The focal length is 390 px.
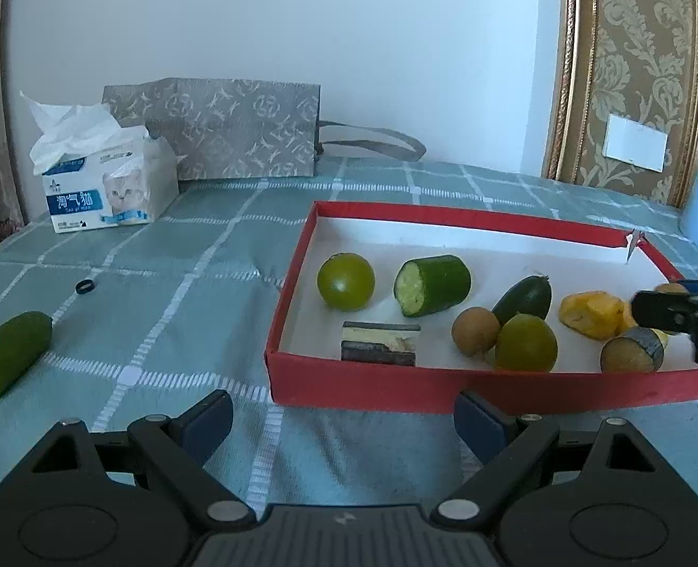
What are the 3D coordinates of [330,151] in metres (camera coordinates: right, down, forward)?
(-0.030, -0.217, 0.620)

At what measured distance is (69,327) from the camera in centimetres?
21.7

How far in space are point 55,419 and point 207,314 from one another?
4.59 inches

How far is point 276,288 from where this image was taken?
26.7 centimetres

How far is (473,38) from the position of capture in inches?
24.70

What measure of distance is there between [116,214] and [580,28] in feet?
2.58

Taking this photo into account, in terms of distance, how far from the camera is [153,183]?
35.1cm

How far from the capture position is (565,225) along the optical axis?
321 mm

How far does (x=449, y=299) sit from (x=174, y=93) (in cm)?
41.4

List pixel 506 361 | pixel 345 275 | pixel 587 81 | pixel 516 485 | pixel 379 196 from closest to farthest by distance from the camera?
1. pixel 516 485
2. pixel 506 361
3. pixel 345 275
4. pixel 379 196
5. pixel 587 81

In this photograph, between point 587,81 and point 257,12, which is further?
point 257,12

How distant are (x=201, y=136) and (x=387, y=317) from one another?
34.7cm

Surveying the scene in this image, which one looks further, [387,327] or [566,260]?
[566,260]

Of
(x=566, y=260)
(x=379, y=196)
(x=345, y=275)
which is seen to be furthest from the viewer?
(x=379, y=196)

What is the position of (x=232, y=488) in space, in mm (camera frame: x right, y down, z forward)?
(-47, 83, 139)

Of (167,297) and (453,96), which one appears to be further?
(453,96)

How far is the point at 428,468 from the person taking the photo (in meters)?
0.15

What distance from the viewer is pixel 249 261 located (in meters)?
0.30

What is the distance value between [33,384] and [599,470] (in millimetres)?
262

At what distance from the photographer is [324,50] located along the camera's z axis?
655 millimetres

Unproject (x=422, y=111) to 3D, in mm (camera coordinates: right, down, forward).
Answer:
(143, -339, 710)

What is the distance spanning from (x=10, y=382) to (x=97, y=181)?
0.23m

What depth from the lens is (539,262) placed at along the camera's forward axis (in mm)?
314
